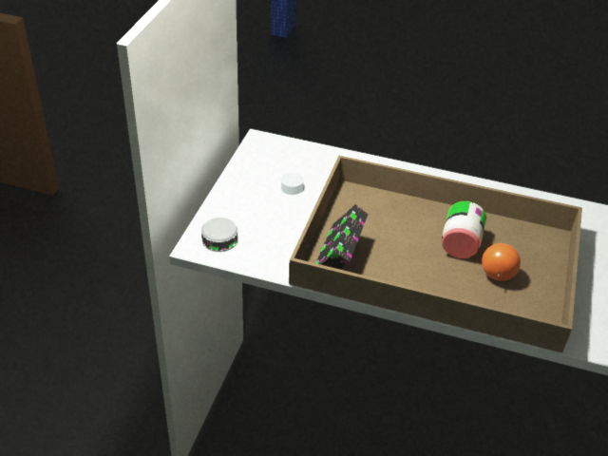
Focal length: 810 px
Input: How far does the jar at pixel (464,229) sit from the can at pixel (219,234)? No need to be exact.
Output: roughly 0.6 m
Input: depth of the surface at (387,194)
No need to be exact.
Output: Approximately 2.1 m.
Input: Judging from the image, how far is the box at pixel (342,238) from the cap at pixel (292,183)? No need to be exact.
Output: Roughly 0.3 m.
Input: I need the actual distance from the surface at (387,194) to the surface at (497,352), not the on-screen one. No need to be exact.
Output: roughly 1.1 m
Input: The surface at (497,352) vs the box at pixel (342,238): is the first one nearer the camera? (Y/N)
Output: N
Input: How far off is the surface at (458,311) from the surface at (345,176)? No need to be exact.
Output: It's about 0.5 m.
